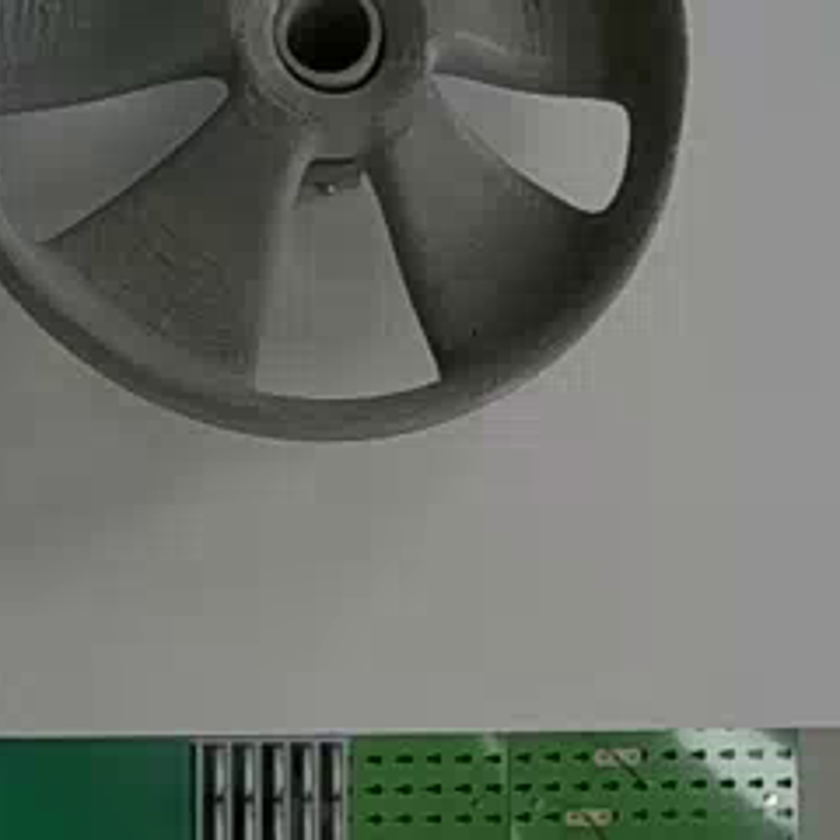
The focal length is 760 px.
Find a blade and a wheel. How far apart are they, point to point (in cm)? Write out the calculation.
Blade: at (176, 250), depth: about 28.0 cm
Wheel: at (141, 288), depth: about 27.9 cm
Gap in the image plane: about 1.9 cm
Depth gap = 28.0 - 27.9 = 0.1 cm
Total distance = sqrt(gap in the image plane^2 + depth gap^2) = sqrt(1.9^2 + 0.1^2) = 1.9 cm
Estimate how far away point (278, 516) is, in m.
0.378
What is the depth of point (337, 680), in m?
0.378
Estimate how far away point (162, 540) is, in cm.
37.6
